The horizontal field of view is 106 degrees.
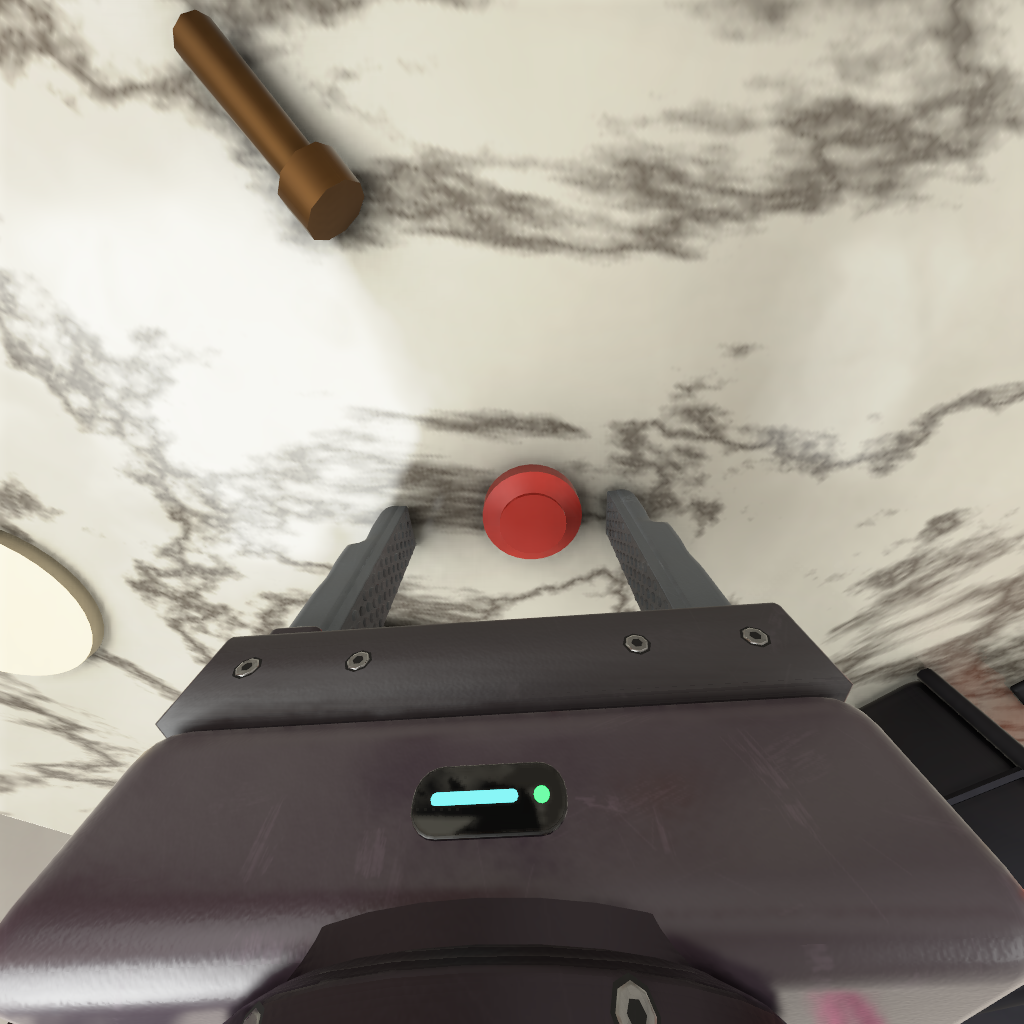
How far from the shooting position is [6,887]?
793 mm

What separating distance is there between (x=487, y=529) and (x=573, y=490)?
0.124 ft

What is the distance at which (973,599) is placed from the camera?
0.608 ft

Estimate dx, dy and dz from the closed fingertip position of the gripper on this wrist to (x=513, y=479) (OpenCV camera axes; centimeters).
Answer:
(0.2, -1.5, -1.8)

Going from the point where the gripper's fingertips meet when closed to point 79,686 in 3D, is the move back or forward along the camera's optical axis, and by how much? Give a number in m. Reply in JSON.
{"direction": "forward", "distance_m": 0.046}

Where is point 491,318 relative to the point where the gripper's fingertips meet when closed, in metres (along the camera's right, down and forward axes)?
(-0.005, -0.068, -0.035)

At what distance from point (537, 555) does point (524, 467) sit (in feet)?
0.124

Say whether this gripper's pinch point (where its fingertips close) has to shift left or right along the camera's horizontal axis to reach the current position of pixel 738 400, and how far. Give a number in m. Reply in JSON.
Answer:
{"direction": "right", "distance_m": 0.085}

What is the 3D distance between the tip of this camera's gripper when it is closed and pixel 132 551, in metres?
0.168

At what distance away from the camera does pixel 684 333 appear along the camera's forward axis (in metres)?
0.131

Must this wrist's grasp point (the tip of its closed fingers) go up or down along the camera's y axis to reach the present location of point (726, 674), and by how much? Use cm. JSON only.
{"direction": "down", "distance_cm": 2.3}

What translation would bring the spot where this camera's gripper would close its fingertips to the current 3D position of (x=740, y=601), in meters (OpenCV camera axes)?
(0.112, 0.040, 0.021)

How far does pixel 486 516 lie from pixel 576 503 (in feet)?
0.118

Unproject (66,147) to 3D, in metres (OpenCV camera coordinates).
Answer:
(-0.126, -0.103, 0.109)

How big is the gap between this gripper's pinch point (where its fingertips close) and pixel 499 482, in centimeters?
2.1

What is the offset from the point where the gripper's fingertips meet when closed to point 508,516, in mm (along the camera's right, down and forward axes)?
(0, -1, -16)

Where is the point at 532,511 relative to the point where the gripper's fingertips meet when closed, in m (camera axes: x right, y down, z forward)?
(0.009, -0.003, -0.017)

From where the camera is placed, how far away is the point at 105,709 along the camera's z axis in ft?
0.719

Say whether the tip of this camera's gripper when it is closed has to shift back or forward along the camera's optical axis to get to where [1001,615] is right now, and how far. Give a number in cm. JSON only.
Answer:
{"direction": "forward", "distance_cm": 2.6}

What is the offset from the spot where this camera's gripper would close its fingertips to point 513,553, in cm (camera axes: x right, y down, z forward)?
(0.2, 1.5, -0.3)
